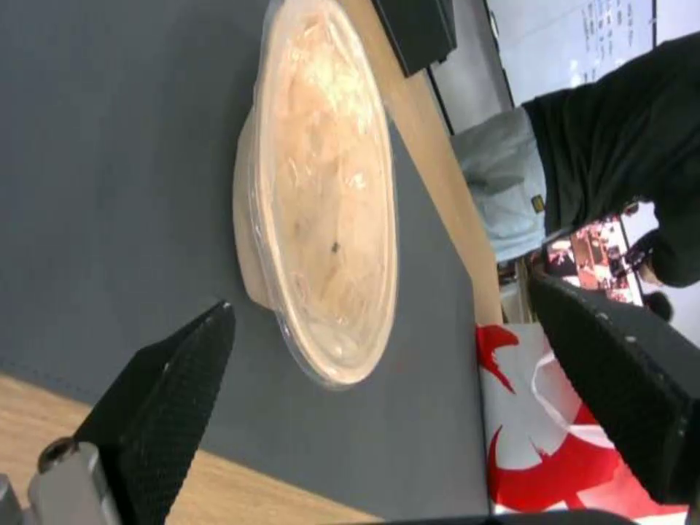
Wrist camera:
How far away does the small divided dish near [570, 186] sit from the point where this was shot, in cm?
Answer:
Not in this picture
At which pixel can you see a paper bowl, and how far away, in cm?
Answer:
[321, 196], 26.5 cm
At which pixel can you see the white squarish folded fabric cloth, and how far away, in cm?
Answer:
Not in frame
How far is it from point [497, 81] over to point [453, 254], in cm?
Answer:
243.7
